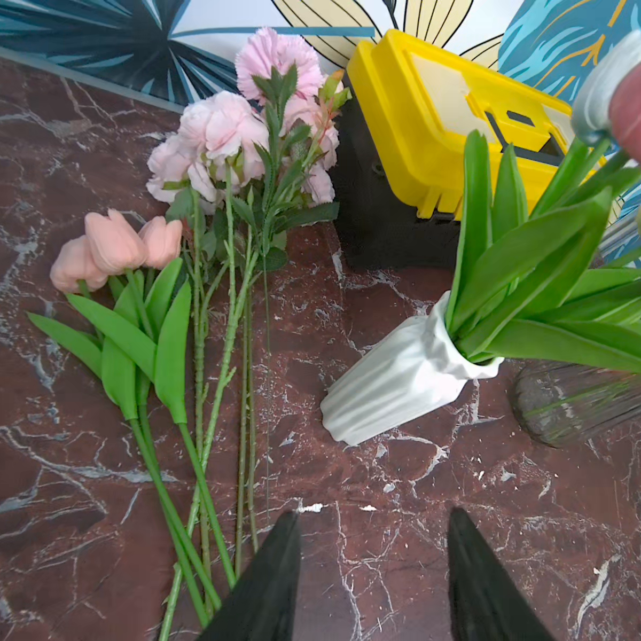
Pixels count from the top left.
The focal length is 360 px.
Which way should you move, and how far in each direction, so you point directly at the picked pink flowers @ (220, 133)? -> Left by 0.124 meters; up by 0.082 meters.
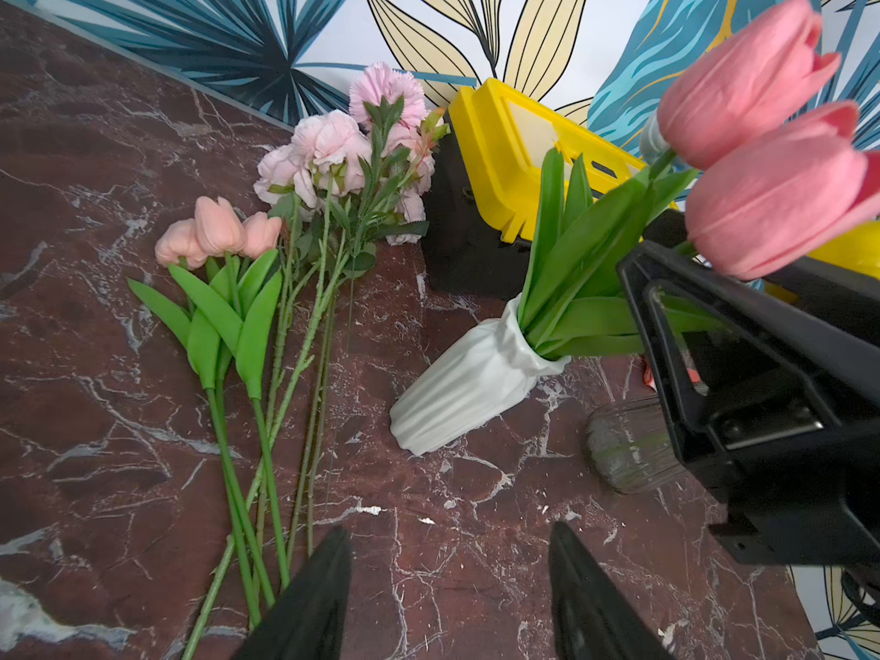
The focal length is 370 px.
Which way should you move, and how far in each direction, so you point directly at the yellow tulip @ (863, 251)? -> Right by 0.161 meters; up by 0.049 meters.
